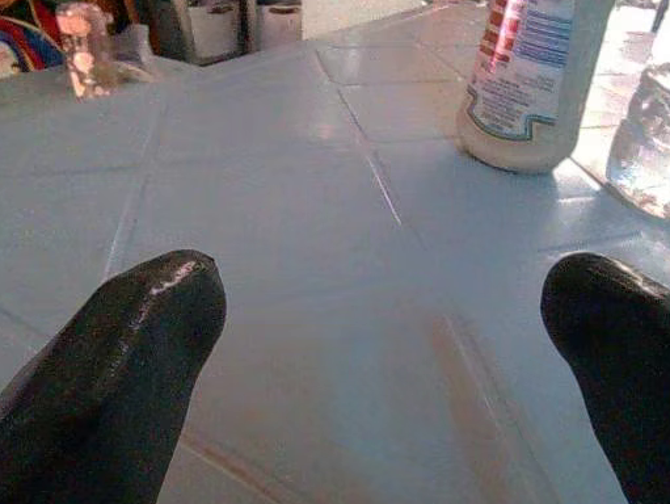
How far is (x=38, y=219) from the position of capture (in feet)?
0.67

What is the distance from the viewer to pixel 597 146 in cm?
30.1

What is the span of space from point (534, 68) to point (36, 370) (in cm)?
22.8

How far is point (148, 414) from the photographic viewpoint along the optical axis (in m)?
0.07

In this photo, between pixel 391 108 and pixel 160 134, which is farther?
pixel 391 108

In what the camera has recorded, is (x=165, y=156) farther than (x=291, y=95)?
No

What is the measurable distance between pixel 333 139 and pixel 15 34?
1269 mm

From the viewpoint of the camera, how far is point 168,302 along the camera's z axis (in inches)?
3.13

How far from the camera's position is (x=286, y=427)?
13.1cm

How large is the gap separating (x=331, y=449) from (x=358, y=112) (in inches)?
9.45

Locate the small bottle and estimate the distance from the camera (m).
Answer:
(539,46), 0.226 m

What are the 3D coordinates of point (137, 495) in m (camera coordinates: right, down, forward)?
(-0.025, 0.031, 0.069)

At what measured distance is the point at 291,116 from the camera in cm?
31.4

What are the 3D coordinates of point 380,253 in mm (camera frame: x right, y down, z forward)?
(17, 1, 196)

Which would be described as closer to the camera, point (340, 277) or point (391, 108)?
point (340, 277)

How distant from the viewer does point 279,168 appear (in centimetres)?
25.2

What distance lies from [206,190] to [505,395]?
148 millimetres

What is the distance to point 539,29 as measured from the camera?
22.4cm
